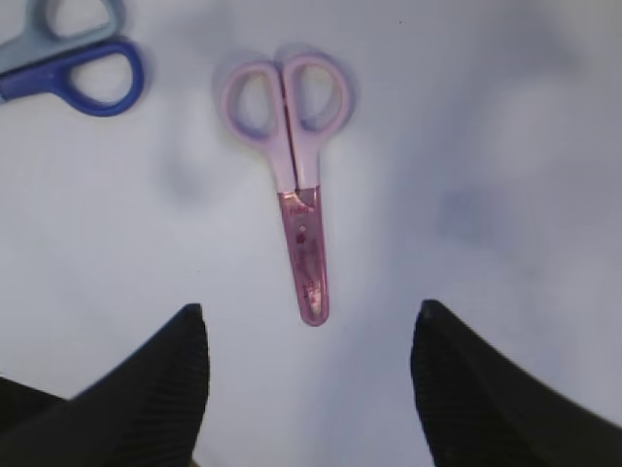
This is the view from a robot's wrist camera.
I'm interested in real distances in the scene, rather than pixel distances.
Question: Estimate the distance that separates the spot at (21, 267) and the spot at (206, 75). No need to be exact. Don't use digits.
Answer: twelve centimetres

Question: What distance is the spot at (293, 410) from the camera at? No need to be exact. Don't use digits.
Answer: twenty-five centimetres

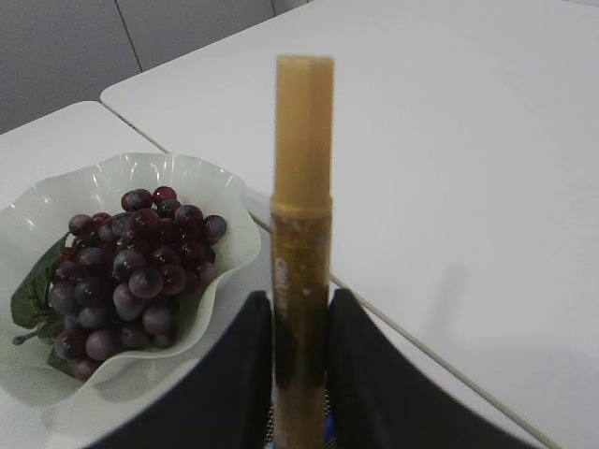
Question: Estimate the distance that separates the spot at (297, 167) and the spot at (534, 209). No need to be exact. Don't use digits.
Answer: thirty-two centimetres

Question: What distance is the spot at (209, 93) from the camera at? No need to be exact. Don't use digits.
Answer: fifty-eight centimetres

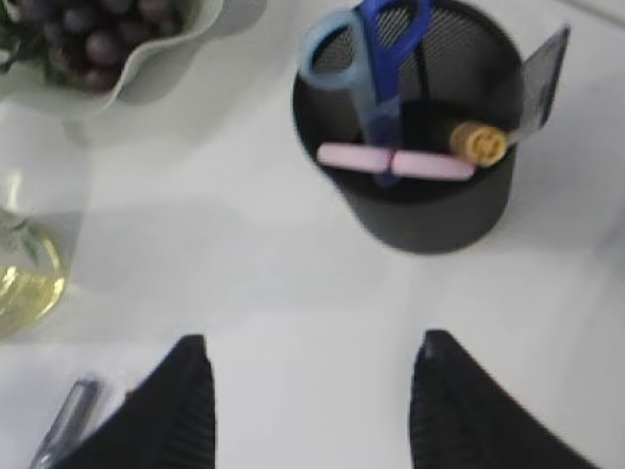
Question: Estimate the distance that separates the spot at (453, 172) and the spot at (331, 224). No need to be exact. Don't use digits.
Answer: thirteen centimetres

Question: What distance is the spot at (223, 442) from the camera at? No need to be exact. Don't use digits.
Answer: thirty-three centimetres

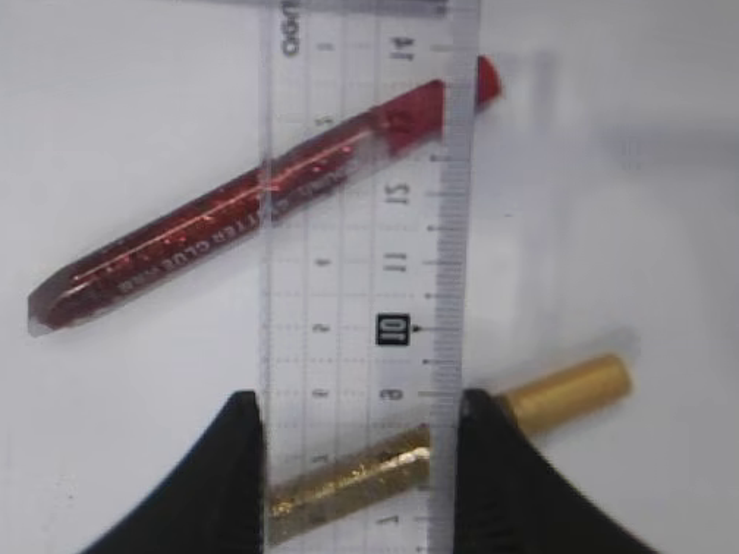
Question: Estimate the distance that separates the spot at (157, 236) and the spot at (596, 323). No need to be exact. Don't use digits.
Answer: twelve centimetres

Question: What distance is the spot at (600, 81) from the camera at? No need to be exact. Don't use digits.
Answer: nineteen centimetres

